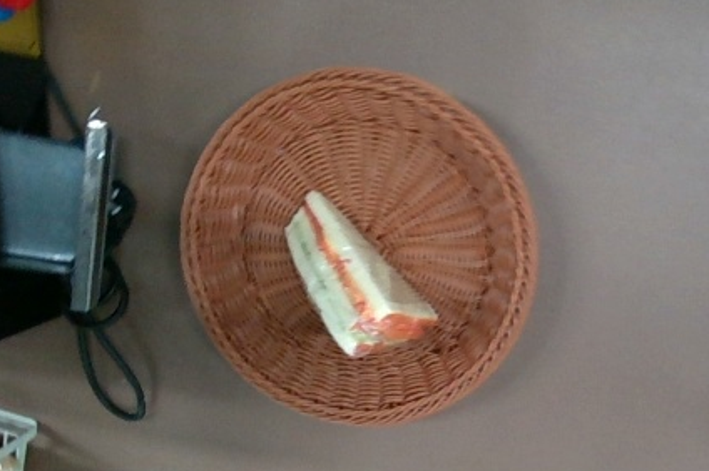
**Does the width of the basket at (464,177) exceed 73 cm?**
No

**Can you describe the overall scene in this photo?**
A round, brown woven basket sits on a plain grey-brown surface with a wedge-shaped item inside it. At the left edge are a dark object with a metallic strip, a looped black cord, and part of a pale, slatted container in the lower corner.

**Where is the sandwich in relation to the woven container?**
The sandwich is inside the woven basket.

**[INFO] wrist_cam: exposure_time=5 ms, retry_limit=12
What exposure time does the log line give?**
5 ms

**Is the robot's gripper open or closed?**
It can't be told from this photo, because no pair of gripper fingers is clearly visible.

